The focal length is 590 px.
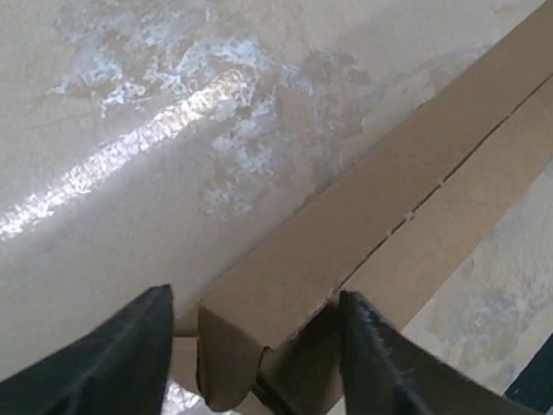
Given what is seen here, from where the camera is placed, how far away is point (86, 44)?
0.270 m

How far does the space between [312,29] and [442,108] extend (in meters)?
0.156

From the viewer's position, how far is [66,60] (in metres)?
0.265

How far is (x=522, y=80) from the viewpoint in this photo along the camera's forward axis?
18.5 cm

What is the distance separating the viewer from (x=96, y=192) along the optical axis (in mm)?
262

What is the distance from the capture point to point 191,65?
28.8cm

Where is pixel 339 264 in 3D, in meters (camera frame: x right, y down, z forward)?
(0.016, 0.014, 0.144)

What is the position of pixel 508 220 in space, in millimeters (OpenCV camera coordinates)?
(141, 8, 352)

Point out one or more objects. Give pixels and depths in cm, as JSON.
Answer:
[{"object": "box", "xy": [429, 170], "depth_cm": 16.3}]

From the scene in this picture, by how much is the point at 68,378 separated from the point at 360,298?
0.068m

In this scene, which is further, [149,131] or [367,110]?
[367,110]

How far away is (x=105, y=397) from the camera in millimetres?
90

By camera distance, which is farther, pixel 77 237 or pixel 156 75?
pixel 156 75

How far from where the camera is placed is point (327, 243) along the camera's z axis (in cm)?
14.9

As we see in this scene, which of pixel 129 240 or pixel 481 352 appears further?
pixel 481 352

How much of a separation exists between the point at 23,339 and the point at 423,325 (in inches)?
7.85

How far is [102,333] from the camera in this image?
109mm

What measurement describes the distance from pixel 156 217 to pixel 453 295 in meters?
0.171
